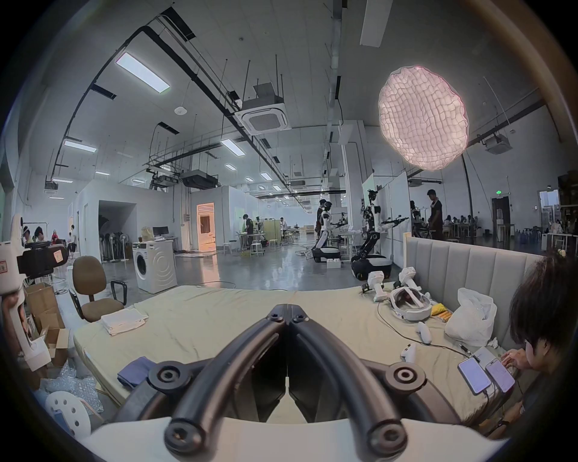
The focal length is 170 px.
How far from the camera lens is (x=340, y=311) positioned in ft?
2.87

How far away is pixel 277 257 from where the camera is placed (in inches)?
215.64

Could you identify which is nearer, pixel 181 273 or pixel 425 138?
pixel 425 138

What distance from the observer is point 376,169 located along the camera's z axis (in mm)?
6675

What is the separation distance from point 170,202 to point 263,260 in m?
5.66

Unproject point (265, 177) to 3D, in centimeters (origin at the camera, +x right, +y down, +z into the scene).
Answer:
(-111.3, -253.6, 781.4)

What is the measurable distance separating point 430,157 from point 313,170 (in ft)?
24.54

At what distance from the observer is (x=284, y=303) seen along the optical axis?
3.422 feet

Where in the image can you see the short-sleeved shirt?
(136, 370)

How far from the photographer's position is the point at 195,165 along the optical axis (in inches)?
264.01

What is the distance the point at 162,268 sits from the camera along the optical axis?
2.33 m

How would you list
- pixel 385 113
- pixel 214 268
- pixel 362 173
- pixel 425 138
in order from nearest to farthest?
pixel 425 138 → pixel 385 113 → pixel 214 268 → pixel 362 173

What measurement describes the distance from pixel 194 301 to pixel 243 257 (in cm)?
477.4

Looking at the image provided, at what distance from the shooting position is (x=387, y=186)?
3309 millimetres

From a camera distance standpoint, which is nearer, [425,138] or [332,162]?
[425,138]

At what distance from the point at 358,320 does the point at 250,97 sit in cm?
620.7

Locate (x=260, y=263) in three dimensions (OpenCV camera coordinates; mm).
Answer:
(-793, 908, 4698)

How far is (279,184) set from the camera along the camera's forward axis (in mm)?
8040
